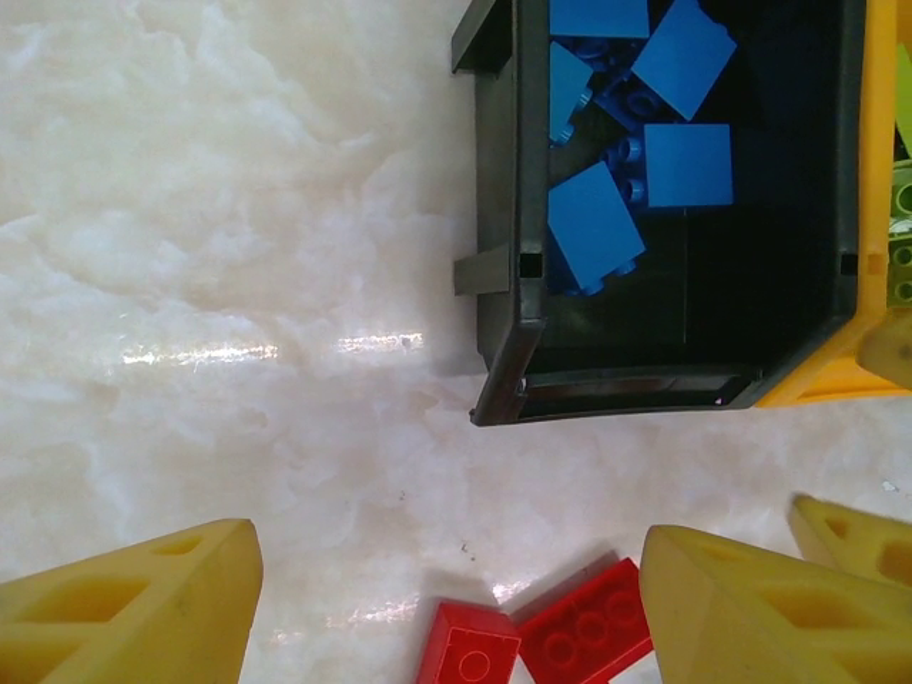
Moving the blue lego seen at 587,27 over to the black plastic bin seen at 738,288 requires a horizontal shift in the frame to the right.
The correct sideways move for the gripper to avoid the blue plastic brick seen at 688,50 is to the left.
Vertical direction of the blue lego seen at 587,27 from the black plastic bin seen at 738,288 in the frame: up
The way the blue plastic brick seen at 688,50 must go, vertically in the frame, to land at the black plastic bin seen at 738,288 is down.
